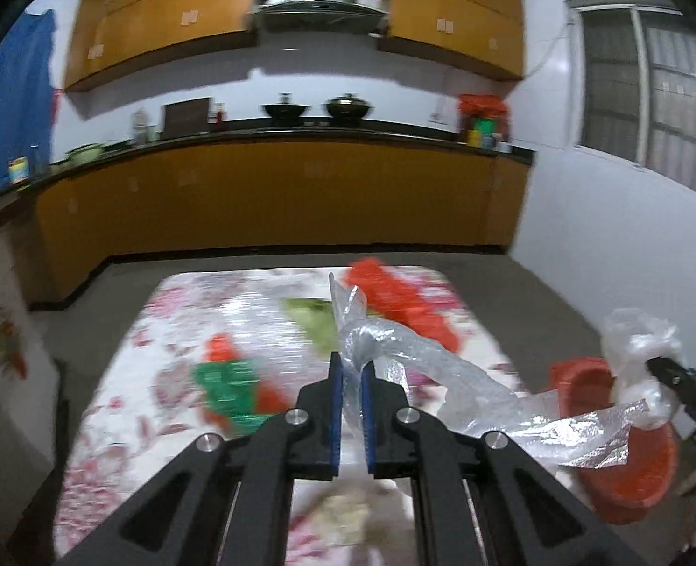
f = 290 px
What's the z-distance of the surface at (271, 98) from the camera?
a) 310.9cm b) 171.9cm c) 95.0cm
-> b
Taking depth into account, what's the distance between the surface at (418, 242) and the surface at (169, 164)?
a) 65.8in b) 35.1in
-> a
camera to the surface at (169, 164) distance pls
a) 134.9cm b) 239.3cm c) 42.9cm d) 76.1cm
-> a
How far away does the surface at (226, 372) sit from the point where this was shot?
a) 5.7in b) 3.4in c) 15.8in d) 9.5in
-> d
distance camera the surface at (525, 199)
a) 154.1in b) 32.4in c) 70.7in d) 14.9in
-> c
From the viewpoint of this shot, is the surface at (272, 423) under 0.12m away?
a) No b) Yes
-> b
